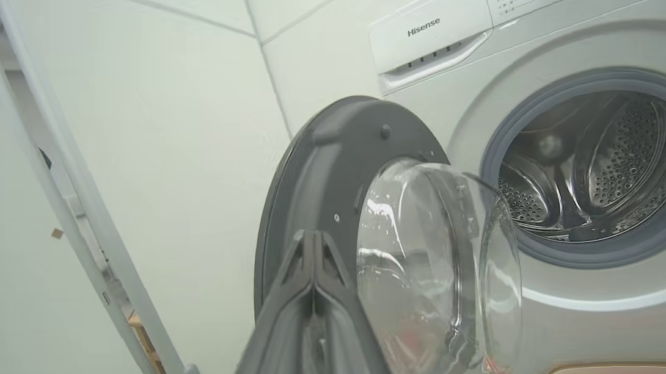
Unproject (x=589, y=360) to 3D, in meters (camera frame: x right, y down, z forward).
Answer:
(0.460, 0.311, 0.534)

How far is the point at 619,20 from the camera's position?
38.3cm

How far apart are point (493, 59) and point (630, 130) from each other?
0.743ft

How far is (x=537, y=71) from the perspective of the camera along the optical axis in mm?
457

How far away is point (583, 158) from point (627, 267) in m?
0.19

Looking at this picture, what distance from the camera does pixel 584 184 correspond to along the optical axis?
1.659 ft

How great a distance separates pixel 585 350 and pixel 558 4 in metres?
0.57

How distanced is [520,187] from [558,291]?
200 mm

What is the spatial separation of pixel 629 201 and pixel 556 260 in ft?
0.47

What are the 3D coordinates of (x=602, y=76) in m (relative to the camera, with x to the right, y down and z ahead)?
(0.372, -0.153, 0.418)

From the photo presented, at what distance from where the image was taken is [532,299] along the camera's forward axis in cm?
55.3

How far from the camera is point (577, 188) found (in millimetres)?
512

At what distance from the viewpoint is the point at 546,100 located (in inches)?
18.68

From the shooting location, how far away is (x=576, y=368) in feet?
1.68

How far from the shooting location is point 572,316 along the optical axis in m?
0.53

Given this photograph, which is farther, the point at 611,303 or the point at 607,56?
the point at 611,303

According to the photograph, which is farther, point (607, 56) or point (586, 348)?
point (586, 348)

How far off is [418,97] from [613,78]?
26.2cm

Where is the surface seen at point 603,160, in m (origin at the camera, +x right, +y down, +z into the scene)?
(0.429, -0.043, 0.482)

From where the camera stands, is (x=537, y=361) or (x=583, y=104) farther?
(x=537, y=361)

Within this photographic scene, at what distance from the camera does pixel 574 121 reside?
1.572 ft
